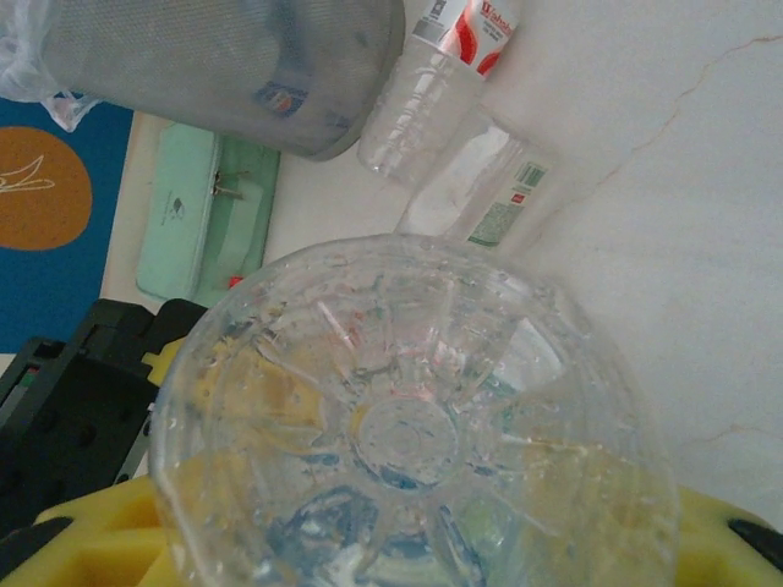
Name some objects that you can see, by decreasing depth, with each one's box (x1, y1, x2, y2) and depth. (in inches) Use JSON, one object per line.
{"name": "blue mat", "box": [0, 99, 132, 352], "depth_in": 25.8}
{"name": "mint green box", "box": [136, 124, 280, 307], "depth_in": 22.2}
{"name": "clear plastic package", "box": [395, 109, 557, 248], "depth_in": 12.2}

